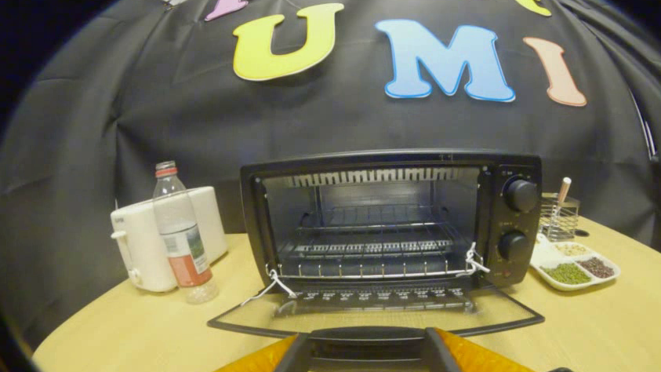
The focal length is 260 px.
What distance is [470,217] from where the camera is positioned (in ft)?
0.908

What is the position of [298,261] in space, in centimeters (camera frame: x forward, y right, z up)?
(36.3, -5.1, -12.9)

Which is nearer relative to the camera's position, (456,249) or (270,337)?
(270,337)

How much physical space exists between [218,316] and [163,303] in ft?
0.436

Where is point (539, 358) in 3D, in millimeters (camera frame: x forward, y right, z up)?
(117, 197, -176)

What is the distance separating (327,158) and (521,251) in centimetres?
25.9

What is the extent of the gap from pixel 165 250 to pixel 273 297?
0.183m

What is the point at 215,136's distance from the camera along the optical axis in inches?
25.29

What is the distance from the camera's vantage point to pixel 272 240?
30.8 cm

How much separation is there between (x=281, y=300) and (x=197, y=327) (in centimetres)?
13.2

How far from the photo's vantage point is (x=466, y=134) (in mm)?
544

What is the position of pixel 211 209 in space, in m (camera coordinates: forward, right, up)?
(0.495, -0.257, -0.047)

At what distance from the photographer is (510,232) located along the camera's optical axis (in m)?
0.234

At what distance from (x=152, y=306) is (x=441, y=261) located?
1.577 ft

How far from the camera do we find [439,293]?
0.909 ft

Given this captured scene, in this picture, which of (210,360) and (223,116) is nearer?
(210,360)

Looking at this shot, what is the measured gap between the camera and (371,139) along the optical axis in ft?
1.924

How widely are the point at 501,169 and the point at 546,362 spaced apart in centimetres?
24.0

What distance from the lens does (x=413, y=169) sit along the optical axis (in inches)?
10.05

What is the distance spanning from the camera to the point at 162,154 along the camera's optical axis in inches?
26.22

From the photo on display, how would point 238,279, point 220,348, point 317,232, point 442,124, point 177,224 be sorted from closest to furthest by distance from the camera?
1. point 220,348
2. point 177,224
3. point 238,279
4. point 317,232
5. point 442,124

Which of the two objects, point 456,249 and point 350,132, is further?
point 350,132

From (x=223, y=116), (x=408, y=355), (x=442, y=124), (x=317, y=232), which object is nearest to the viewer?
(x=408, y=355)
